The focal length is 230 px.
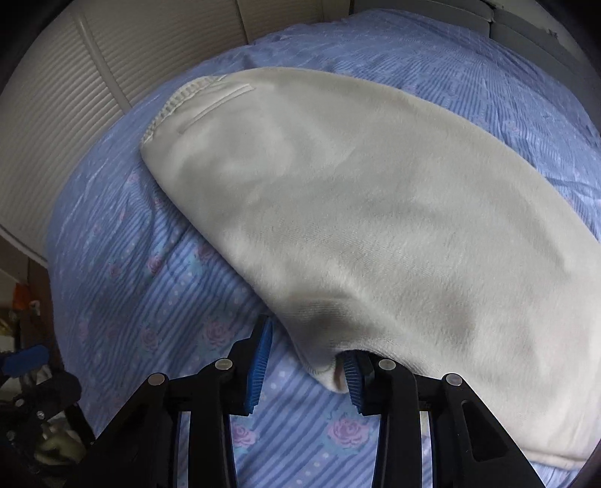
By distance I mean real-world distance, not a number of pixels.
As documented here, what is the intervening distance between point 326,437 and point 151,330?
0.487ft

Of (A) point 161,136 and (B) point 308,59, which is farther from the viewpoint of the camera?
(B) point 308,59

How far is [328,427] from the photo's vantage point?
106 millimetres

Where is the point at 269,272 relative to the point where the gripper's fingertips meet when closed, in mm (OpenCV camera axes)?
(-20, -28, 2)

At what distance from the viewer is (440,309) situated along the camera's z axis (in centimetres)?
10.6

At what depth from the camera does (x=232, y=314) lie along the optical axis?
0.144m

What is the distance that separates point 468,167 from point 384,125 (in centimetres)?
8.0

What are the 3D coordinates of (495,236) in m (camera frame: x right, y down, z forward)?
(0.128, -0.014, 0.116)

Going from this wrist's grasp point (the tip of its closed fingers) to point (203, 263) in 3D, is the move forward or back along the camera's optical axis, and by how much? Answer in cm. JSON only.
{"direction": "forward", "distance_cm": 3.3}

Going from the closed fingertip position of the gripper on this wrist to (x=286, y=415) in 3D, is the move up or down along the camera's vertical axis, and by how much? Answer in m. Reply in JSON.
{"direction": "down", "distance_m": 0.056}

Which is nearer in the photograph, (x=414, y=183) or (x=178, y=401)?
(x=178, y=401)

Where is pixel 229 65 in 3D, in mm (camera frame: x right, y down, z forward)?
(-169, -440, 373)

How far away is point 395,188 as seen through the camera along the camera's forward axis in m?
0.140

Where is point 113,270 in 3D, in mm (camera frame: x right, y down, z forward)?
(-199, 14, 183)

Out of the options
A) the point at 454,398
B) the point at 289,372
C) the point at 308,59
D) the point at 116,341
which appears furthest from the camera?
the point at 308,59

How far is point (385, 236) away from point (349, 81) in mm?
184

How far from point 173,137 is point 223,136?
0.063m

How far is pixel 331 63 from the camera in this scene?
0.920 feet

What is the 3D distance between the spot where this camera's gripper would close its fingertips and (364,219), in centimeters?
7.0

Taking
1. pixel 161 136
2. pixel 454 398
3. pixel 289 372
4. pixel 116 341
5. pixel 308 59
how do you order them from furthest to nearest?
1. pixel 308 59
2. pixel 161 136
3. pixel 116 341
4. pixel 289 372
5. pixel 454 398

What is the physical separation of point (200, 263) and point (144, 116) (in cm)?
46.2

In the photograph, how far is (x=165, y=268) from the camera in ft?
0.549

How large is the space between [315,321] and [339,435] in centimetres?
7.2

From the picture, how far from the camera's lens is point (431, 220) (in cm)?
12.6

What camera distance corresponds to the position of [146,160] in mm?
203

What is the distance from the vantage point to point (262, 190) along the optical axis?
153 mm

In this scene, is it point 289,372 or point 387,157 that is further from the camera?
point 387,157
